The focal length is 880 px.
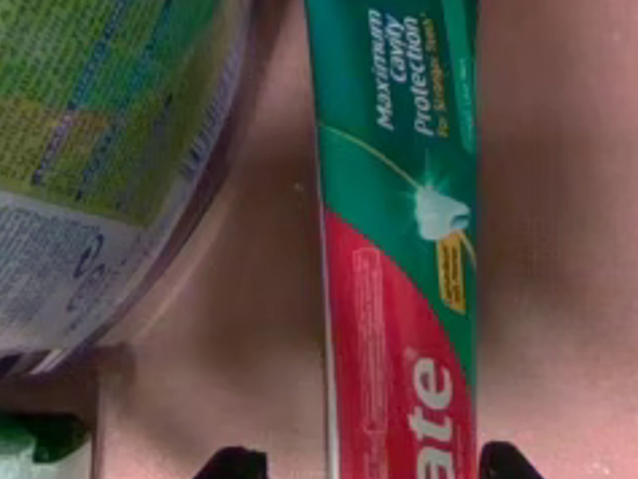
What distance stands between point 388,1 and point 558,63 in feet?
0.119

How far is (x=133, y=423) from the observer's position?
0.476 feet

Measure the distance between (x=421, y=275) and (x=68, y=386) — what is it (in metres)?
0.061

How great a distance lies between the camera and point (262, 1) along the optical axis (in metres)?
0.147

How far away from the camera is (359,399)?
122 mm

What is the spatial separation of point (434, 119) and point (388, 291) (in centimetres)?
2.6

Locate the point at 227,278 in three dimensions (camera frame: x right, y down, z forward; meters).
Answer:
(-0.015, 0.006, 0.146)

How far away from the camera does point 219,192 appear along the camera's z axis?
0.479 feet

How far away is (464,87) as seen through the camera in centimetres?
13.0

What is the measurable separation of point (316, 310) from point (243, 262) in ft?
0.047

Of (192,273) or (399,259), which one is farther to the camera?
(192,273)

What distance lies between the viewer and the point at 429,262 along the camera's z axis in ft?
0.404

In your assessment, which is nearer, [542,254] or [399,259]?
[399,259]

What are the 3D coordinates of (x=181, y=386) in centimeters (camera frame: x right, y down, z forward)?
(-2.2, 2.4, 14.5)

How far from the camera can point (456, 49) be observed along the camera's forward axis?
0.428ft

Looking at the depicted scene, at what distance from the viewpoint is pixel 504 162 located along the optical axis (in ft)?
0.479

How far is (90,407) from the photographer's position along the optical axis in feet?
0.475

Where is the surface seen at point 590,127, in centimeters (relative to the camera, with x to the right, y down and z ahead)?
(4.6, -1.9, 14.6)

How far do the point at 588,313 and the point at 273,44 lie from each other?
70 mm

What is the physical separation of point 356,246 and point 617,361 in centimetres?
5.3
